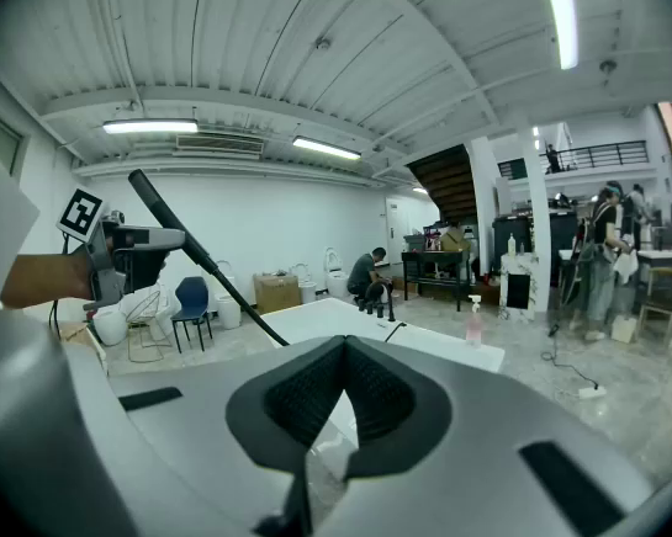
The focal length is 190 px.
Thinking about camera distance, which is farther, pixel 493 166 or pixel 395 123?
pixel 493 166

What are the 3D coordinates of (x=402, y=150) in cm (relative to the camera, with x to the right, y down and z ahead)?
(118.5, -209.8, 282.3)

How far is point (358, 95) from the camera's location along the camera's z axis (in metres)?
1.624

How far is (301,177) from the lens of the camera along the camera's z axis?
11.065 ft

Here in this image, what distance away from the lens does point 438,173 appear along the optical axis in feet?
10.784

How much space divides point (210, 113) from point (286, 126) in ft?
3.399

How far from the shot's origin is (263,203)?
10.431 feet

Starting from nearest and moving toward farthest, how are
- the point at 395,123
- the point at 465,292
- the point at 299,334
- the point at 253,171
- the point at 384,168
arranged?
the point at 299,334, the point at 395,123, the point at 465,292, the point at 253,171, the point at 384,168

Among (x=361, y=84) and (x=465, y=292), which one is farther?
(x=465, y=292)

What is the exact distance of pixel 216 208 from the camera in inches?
108.88

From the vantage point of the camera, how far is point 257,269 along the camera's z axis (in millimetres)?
3211

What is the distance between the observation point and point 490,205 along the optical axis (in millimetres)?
2658

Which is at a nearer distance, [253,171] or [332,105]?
[332,105]

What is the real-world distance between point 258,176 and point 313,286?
2239 mm

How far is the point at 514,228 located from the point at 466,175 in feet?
5.460

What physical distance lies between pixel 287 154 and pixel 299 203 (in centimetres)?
97.5

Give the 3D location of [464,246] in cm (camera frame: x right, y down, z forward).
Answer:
(201.0, -30.6, 254.2)

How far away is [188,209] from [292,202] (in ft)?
6.167

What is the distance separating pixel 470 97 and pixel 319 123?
77.84 inches

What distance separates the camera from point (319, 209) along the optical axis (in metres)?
3.809

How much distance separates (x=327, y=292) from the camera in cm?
399.8

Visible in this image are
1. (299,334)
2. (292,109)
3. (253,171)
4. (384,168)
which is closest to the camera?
(299,334)

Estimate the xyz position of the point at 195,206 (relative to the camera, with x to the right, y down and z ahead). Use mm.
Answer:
(-2330, -968, 2577)
